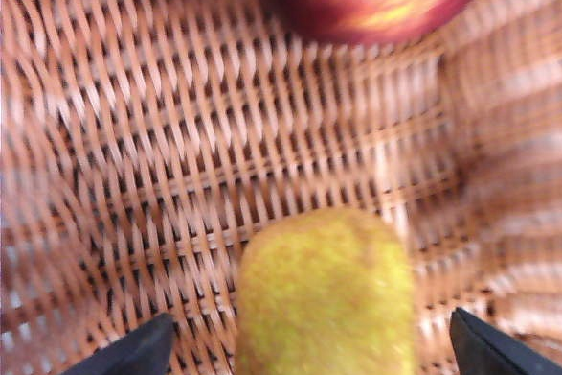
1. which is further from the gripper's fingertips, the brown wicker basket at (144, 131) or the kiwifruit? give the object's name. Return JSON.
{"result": "brown wicker basket"}
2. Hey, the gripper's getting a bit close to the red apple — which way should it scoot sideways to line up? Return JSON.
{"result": "right"}
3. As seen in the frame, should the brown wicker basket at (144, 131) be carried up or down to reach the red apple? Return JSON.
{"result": "up"}
